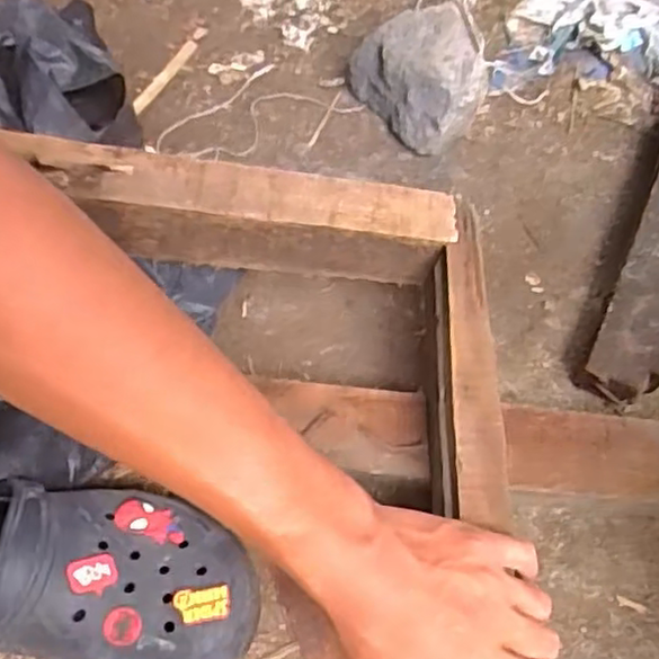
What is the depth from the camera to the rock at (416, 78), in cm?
61.3
